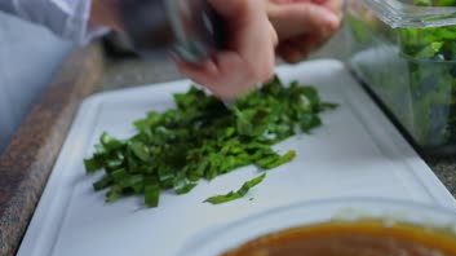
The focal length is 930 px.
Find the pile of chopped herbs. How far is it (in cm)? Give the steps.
Position in the image: (206, 142)
Edge pixels: (87, 171), (332, 104)
Size in the image = sqrt((332 - 87)^2 + (171 - 104)^2) = 254 px
Real size ≈ 23.0 cm
Distance from the camera = focal length * real size / size in the image = 930 * 23.0 / 254 = 84.2 cm
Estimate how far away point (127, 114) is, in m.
0.945
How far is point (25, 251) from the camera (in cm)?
72.7
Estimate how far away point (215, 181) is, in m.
0.786
